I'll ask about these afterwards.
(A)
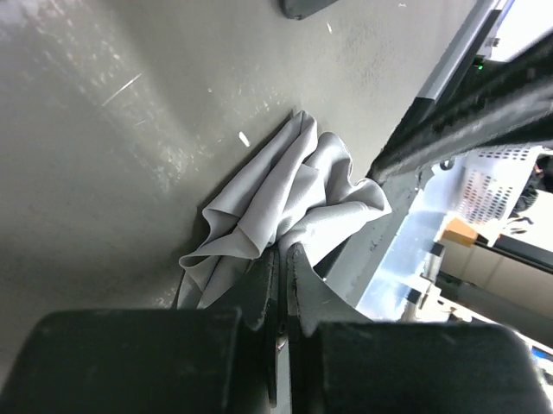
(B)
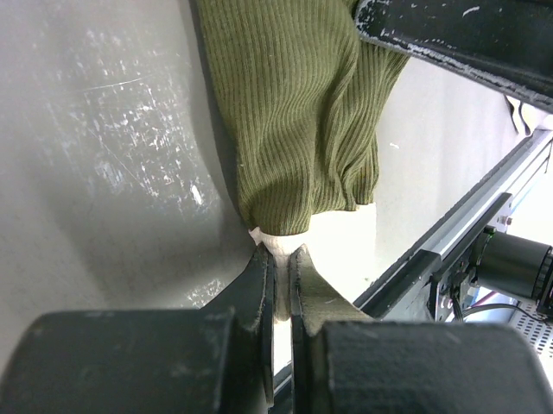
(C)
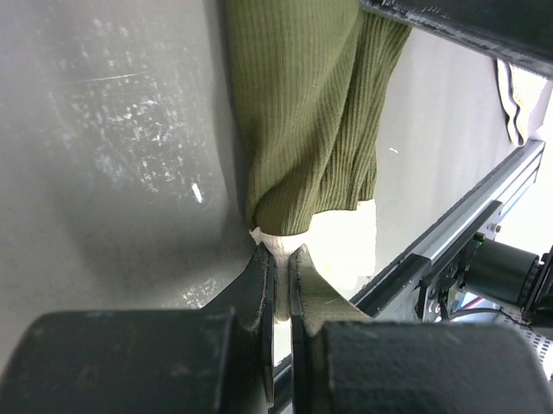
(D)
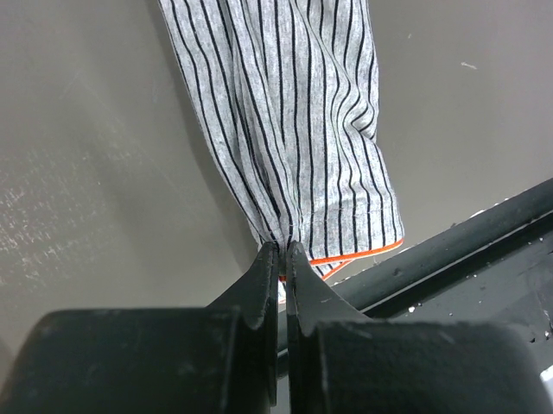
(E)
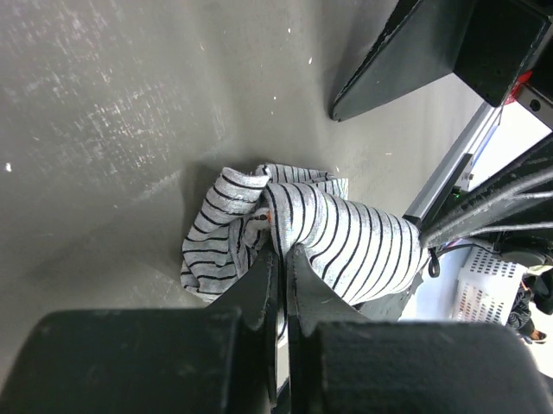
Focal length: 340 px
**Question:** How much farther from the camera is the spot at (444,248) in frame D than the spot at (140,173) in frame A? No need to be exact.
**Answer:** 5 inches

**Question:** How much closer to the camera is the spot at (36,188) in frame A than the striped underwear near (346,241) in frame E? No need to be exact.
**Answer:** 3 inches

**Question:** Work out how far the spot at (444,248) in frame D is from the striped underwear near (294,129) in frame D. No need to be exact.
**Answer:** 6 inches

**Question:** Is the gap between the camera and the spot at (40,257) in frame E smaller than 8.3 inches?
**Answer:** Yes

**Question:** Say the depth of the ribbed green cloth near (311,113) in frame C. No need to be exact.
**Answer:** 5 inches

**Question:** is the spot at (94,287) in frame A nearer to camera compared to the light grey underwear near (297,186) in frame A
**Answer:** Yes

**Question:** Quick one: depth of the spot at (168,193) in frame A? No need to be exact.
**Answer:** 4 inches

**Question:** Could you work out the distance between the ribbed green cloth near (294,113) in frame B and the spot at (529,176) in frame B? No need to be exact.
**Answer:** 20 inches

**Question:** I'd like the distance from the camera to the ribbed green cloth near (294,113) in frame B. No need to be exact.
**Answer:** 5 inches

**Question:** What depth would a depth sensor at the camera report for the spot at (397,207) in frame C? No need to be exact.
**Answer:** 9 inches

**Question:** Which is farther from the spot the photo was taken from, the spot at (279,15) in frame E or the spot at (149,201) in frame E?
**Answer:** The spot at (279,15) in frame E

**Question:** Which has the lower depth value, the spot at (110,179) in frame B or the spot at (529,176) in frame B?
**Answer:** The spot at (110,179) in frame B

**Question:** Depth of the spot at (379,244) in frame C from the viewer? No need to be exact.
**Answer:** 9 inches

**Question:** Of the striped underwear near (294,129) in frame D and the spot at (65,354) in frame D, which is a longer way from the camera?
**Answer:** The striped underwear near (294,129) in frame D

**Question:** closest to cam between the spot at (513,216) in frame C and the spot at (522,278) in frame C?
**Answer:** The spot at (522,278) in frame C

